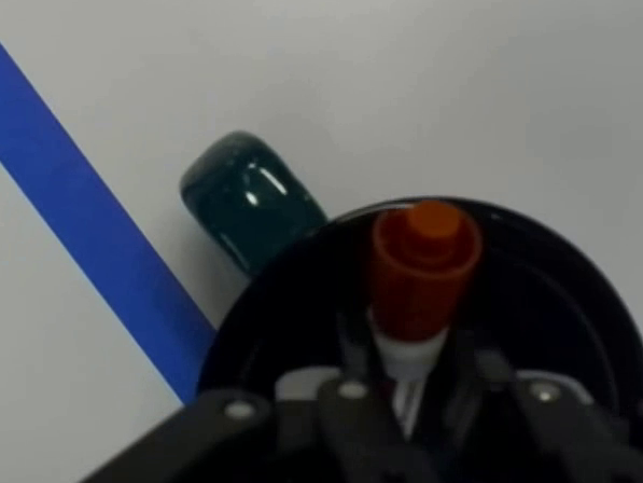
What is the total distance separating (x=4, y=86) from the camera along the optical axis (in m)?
0.258

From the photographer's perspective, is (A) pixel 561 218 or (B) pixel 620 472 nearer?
(B) pixel 620 472

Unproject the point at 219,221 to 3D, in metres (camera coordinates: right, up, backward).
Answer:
(-0.025, 0.005, -0.191)

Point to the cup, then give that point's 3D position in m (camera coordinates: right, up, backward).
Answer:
(553,340), at (0.053, -0.023, -0.186)

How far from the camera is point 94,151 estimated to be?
261mm

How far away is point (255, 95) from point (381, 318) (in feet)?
0.424

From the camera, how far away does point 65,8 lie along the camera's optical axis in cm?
25.9

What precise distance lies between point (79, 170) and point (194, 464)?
0.177 meters

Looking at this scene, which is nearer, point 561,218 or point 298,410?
point 298,410

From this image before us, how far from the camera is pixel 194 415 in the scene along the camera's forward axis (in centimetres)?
11.7

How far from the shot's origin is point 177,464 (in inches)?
4.11

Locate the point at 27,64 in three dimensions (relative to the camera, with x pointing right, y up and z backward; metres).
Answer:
(-0.098, 0.059, -0.258)

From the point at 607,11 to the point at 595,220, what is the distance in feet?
0.227

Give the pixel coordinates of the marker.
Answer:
(419, 313)

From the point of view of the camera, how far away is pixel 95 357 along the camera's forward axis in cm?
26.4

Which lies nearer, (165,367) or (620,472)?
(620,472)

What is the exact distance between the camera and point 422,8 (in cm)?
26.8

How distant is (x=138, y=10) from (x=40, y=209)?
0.074 metres

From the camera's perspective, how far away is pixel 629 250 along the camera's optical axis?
0.909 ft
